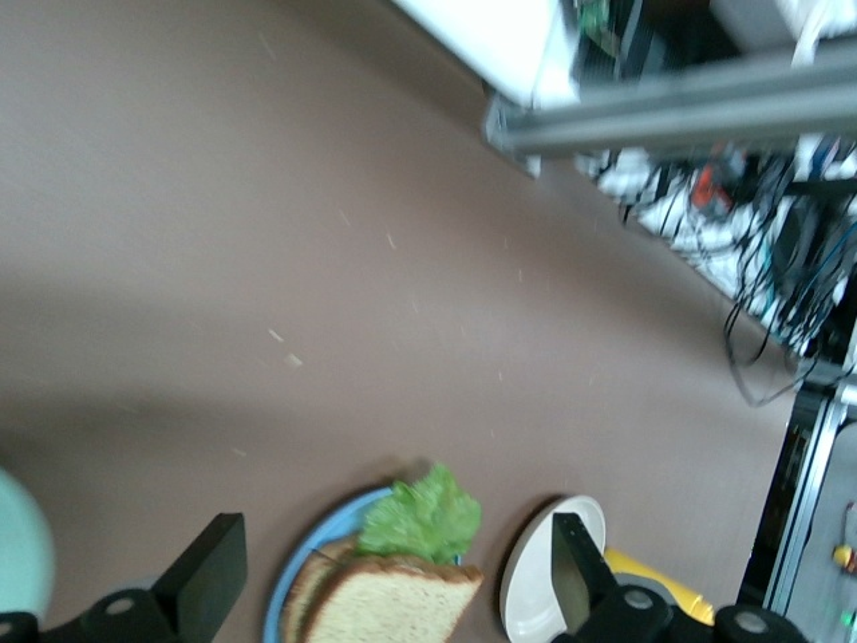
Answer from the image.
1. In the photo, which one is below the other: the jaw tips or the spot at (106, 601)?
The spot at (106, 601) appears below the jaw tips in the photo.
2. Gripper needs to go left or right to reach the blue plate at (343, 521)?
Left.
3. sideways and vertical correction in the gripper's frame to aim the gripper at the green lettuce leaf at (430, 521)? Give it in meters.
You'd move 0.007 meters right and 0.142 meters down.
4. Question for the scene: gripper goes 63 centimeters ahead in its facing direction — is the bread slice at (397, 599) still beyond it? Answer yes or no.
no
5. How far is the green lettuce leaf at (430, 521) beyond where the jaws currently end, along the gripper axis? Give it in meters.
0.298 meters along the approach axis.
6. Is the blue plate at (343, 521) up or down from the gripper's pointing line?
Go down.
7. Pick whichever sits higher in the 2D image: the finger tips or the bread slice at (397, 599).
In the 2D image, the finger tips appear higher than the bread slice at (397, 599).
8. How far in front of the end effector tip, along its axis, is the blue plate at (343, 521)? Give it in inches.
I'd say 10.3 inches.
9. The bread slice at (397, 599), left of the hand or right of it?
Pretty sure it's left.
